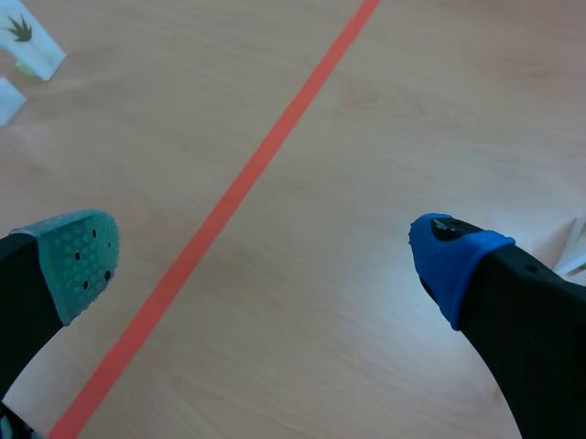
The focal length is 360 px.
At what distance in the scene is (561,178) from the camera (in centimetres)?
32.7

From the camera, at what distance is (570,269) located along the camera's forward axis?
261mm

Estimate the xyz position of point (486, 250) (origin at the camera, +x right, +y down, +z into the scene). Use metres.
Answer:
(0.043, 0.007, 0.081)

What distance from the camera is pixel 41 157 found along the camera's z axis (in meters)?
0.395

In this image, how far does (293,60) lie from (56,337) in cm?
38.1

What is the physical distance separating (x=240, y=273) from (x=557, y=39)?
1.465 feet

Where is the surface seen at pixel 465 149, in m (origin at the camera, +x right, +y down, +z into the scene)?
(0.165, -0.068, 0.352)

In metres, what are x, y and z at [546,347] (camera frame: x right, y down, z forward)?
(0.046, 0.024, 0.065)

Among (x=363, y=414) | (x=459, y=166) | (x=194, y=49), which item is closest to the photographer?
(x=363, y=414)

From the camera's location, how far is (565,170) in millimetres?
331

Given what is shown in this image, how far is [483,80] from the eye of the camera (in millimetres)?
392

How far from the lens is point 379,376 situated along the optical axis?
26.5 cm

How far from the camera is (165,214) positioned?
348 mm

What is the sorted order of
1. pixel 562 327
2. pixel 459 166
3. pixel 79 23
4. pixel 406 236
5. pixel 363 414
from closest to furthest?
pixel 562 327
pixel 363 414
pixel 406 236
pixel 459 166
pixel 79 23

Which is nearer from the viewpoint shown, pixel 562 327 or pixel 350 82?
pixel 562 327

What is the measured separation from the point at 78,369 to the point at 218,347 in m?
0.115

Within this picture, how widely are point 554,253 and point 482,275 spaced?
10.81 inches

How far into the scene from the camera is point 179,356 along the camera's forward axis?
0.932ft

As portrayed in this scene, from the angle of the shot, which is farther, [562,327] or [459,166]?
[459,166]

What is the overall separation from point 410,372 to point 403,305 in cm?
5.0

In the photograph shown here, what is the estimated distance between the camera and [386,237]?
1.038 feet

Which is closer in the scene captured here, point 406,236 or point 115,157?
point 406,236

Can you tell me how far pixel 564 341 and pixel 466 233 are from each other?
3.2 centimetres
